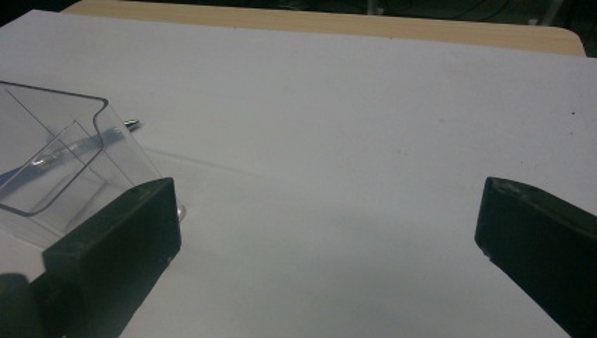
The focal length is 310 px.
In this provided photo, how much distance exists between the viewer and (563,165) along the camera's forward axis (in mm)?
219

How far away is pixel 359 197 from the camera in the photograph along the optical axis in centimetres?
22.0

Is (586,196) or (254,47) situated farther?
(254,47)

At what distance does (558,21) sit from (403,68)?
5.599 feet

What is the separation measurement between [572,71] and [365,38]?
19.7cm

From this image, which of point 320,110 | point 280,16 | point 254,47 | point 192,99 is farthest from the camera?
point 280,16

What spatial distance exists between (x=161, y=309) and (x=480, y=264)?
19.6 centimetres

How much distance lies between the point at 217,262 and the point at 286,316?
5.7cm

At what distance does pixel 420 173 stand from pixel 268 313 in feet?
0.47

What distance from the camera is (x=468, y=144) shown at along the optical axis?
0.24 m

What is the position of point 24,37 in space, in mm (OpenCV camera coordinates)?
(-408, -198, 455)

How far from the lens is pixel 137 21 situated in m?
0.45

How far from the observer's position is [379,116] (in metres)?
0.27

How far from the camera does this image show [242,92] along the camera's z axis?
1.018ft

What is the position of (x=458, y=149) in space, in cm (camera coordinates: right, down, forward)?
(12.6, -1.5, 23.7)

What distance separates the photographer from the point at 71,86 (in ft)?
1.17

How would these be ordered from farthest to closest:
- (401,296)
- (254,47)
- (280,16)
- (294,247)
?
(280,16) > (254,47) > (294,247) > (401,296)

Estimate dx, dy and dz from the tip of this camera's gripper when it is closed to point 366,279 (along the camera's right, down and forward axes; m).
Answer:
(0.033, 0.058, 0.072)

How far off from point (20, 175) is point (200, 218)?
175mm

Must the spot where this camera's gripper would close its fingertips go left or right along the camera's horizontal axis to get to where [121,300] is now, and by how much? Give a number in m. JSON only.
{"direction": "left", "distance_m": 0.047}

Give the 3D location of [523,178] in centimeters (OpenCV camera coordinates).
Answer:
(16.1, 0.6, 21.6)

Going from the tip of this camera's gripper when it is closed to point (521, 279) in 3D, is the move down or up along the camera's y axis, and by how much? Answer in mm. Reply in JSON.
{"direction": "down", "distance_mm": 19}

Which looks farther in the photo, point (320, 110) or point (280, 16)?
point (280, 16)

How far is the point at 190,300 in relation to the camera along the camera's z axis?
18.7cm

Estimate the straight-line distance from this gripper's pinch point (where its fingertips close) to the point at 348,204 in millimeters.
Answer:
109

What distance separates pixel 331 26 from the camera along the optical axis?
16.47 inches
